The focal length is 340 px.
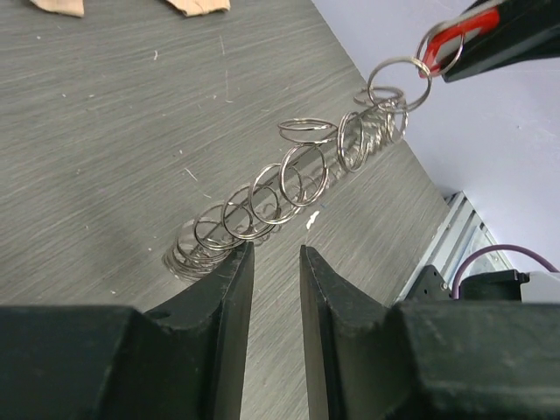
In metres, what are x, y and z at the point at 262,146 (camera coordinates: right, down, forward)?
(-0.021, -0.076, 0.402)

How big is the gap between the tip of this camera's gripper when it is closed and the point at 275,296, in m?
0.208

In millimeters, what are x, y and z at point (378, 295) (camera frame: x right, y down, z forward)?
(123, 105, 428)

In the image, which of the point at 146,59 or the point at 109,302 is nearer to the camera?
the point at 109,302

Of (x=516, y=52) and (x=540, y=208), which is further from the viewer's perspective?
(x=540, y=208)

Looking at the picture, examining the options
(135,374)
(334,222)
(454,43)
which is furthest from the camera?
(334,222)

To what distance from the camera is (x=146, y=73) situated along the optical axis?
347mm

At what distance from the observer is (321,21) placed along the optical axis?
0.562m

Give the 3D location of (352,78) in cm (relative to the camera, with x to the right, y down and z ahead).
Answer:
(11.7, -21.7, 55.7)

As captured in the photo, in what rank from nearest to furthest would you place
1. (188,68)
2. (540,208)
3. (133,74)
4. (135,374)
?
(135,374) → (133,74) → (188,68) → (540,208)

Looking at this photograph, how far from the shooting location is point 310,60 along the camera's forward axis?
1.665 ft

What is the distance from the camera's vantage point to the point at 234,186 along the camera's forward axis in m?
0.362

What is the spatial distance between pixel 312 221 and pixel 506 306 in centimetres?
37.2

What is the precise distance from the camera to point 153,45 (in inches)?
14.25

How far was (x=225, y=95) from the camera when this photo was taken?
0.395m

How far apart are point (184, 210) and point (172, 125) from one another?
90 mm

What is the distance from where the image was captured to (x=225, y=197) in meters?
0.352

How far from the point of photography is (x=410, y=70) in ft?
1.881

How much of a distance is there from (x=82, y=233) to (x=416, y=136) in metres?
0.566

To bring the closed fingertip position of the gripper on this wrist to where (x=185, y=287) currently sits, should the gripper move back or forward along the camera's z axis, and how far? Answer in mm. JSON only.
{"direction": "forward", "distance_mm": 149}

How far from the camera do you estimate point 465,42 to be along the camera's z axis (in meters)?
0.118

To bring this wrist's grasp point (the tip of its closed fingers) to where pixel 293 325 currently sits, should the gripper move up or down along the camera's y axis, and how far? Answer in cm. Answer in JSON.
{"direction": "down", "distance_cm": 9.8}

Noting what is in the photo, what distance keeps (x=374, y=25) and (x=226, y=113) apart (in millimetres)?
352

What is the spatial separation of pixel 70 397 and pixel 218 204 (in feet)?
1.032

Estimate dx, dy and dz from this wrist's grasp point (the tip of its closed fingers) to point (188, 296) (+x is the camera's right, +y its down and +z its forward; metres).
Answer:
(-0.021, 0.005, -0.062)

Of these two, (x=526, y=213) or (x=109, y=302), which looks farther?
(x=526, y=213)

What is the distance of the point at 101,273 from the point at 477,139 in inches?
23.15
